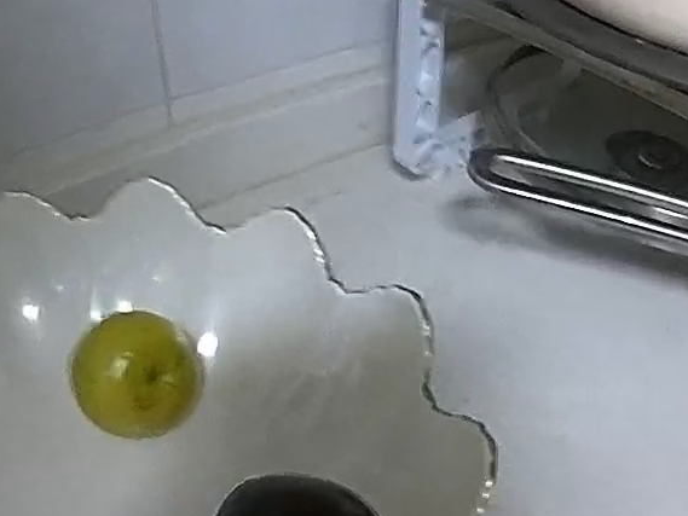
1. In the robot's view, is the green grape wider than 3 inches? True or false?
False.
2. Does the green grape have to shift right or left so it's in the horizontal middle of the photo?
right
